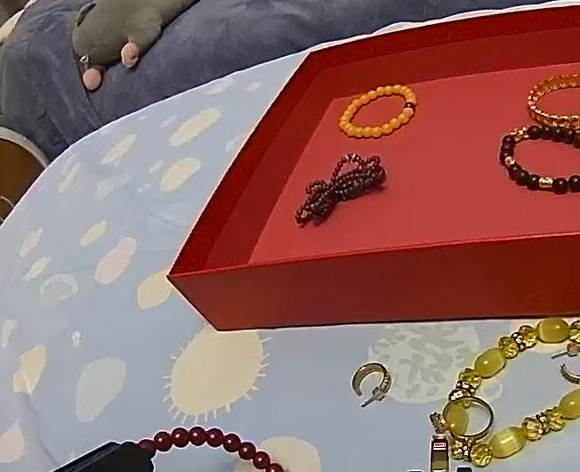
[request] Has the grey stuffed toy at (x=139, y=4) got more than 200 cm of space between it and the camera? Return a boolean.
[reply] False
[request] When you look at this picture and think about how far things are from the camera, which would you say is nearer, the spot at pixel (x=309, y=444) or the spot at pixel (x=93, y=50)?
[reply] The spot at pixel (x=309, y=444)
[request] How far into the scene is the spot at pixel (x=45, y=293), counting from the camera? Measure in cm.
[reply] 48.0 cm
